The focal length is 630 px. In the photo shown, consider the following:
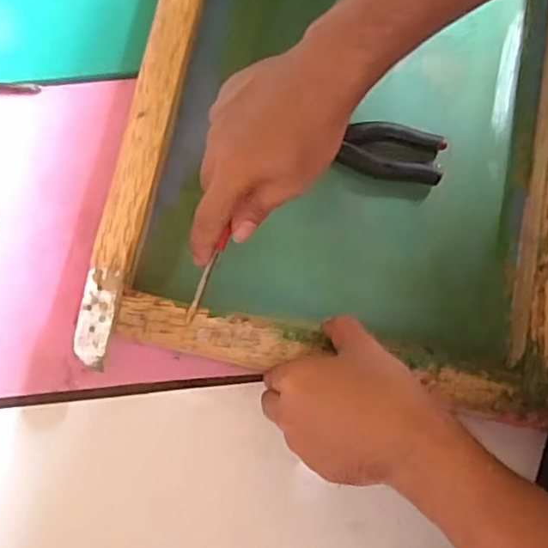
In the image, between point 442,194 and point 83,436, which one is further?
point 442,194

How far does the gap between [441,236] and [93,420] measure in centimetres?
32.9

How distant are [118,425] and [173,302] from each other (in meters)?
0.111

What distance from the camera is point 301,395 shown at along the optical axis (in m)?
0.408

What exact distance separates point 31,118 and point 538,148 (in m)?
0.432

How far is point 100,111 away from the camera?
0.542 meters

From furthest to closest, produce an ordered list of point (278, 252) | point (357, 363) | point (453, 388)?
1. point (278, 252)
2. point (453, 388)
3. point (357, 363)

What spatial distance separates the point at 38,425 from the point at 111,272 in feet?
0.451

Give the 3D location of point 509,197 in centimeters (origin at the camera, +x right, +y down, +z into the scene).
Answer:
(20.0, -6.3, 56.0)

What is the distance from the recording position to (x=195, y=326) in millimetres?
468

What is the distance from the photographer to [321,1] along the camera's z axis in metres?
0.596

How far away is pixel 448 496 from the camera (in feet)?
1.205

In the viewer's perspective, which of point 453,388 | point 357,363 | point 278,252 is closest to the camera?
point 357,363

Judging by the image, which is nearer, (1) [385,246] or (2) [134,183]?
(2) [134,183]

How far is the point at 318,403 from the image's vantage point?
40.3cm

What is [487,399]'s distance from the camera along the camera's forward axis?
476 mm

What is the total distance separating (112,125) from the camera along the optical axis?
1.775ft

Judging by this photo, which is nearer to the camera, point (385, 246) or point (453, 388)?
point (453, 388)

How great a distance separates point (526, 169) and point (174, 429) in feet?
1.221

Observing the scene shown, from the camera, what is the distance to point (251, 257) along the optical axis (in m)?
0.527

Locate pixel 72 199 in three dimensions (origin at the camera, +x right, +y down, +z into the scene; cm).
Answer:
(-17.4, -6.3, 53.2)

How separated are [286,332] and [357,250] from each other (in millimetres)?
110

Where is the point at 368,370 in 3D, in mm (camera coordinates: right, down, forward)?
(62, 65, 419)
